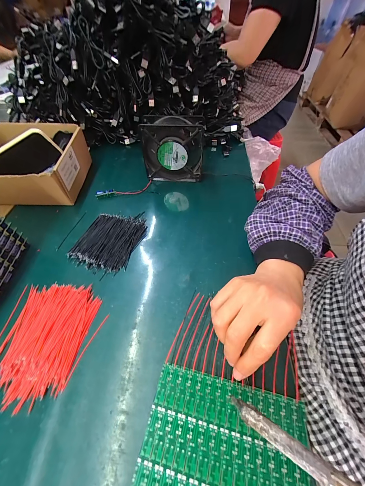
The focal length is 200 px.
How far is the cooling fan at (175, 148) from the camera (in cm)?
41.8
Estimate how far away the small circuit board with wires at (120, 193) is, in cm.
44.3
